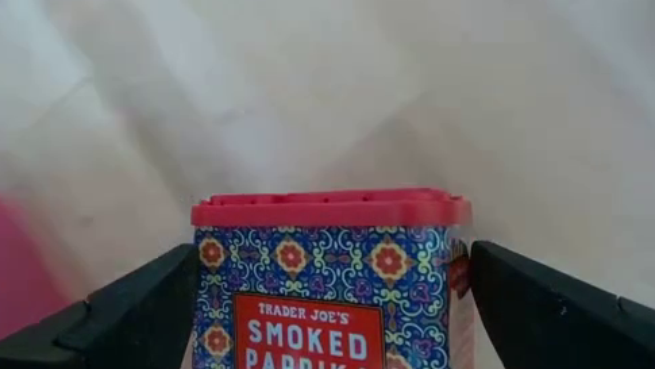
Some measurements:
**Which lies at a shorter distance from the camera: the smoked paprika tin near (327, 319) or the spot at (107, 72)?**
smoked paprika tin near (327, 319)

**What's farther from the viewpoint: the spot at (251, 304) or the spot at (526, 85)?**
spot at (526, 85)

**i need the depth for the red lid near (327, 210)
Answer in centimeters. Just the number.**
9.5

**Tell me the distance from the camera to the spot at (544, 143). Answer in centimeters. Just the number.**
13.9

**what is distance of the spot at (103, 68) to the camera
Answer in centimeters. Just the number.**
14.2

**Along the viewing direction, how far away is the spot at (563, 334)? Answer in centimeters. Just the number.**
7.7

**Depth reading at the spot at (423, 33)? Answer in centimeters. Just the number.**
14.0

